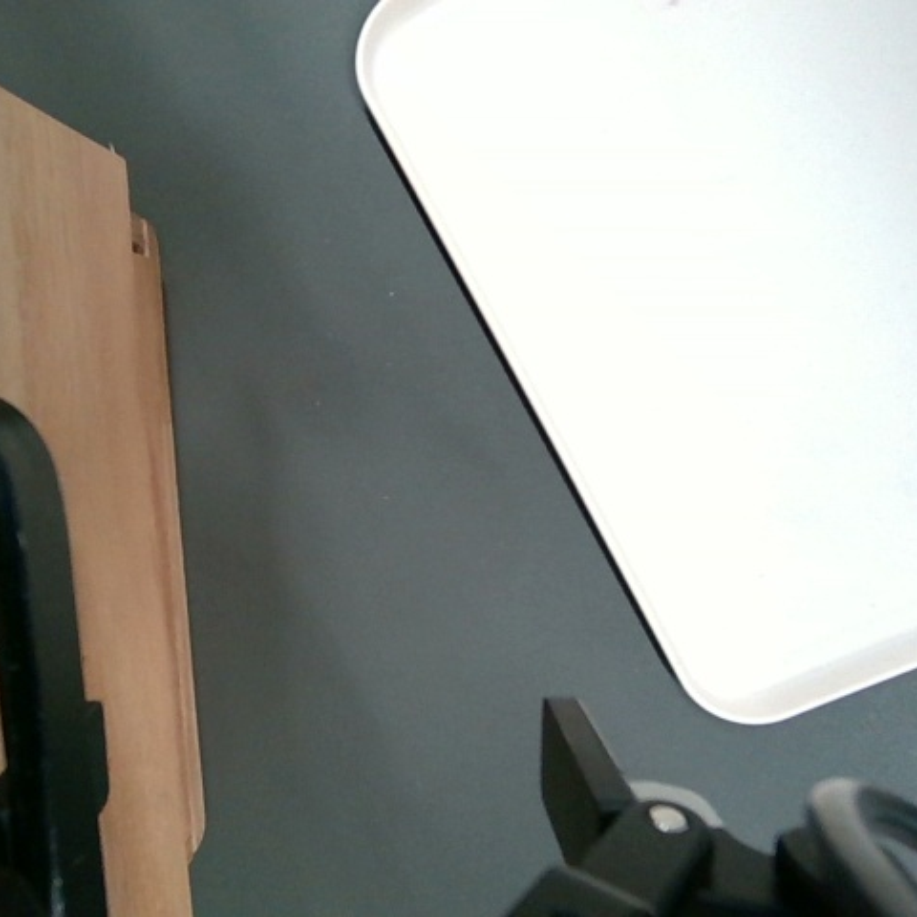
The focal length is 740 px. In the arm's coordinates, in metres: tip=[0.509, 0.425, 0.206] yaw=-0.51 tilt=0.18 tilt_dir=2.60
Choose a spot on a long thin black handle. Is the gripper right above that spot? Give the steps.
Long thin black handle: pixel (4, 463)
Going straight down, the gripper lands at: (429, 509)
Offset right in the picture ≈ -0.031 m
Offset up in the picture ≈ 0.059 m
Picture right, in the arm's axes = (cos(yaw), sin(yaw)) = (cos(-0.51), sin(-0.51)) = (0.873, -0.488)
Picture up, in the arm's axes = (-sin(yaw), cos(yaw)) = (0.488, 0.873)
Move = offset right * picture right + offset up * picture up = -0.031 * (0.873, -0.488) + 0.059 * (0.488, 0.873) = (0.002, 0.067) m
New position = tip + move = (0.509, 0.425) + (0.002, 0.067) = (0.511, 0.492) m
Distance to move = sqrt(0.002^2 + 0.067^2) = 0.067 m
Lined up (within 0.02 m)? 0.067 >= 0.02, so no
